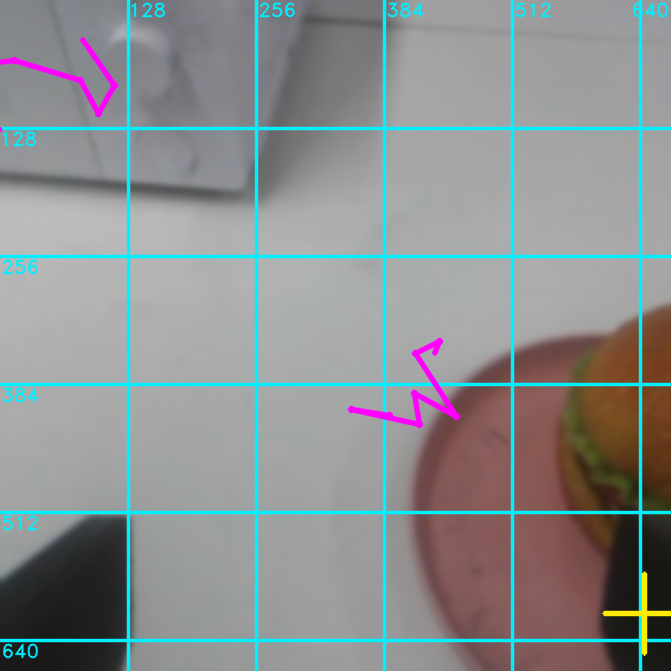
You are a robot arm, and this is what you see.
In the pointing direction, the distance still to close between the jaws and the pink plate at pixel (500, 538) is 22.1 centimetres.
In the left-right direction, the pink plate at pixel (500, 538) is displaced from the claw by 6.5 centimetres to the right.
